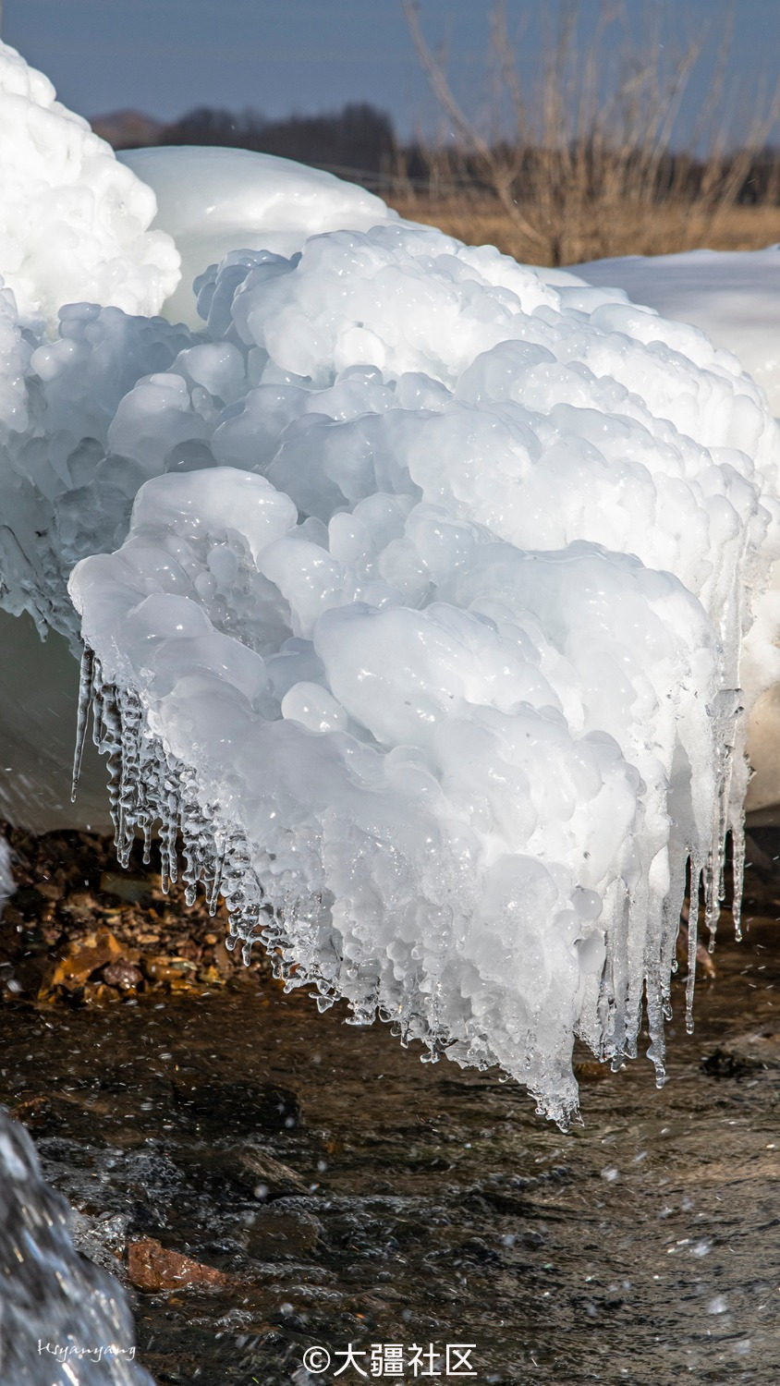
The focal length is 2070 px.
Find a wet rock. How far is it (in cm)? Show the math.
Location: (238, 1105)
Edge pixels: (175, 1095), (299, 1114)
Size in the image = √((299 - 175)² + (1114 - 1095)²) = 125 px
True size ≈ 14.1 cm
Distance = focal length × true size / size in the image = 2070 × 14.1 / 125 = 233.5 cm
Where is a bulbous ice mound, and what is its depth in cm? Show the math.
Location: (243, 207)
Edge pixels: (157, 210), (395, 212)
Size in the image = √((395 - 157)² + (212 - 210)²) = 238 px
True size ≈ 27.3 cm
Distance = focal length × true size / size in the image = 2070 × 27.3 / 238 = 237.4 cm
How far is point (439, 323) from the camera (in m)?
2.02
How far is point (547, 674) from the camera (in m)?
1.75
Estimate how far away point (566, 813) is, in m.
1.68
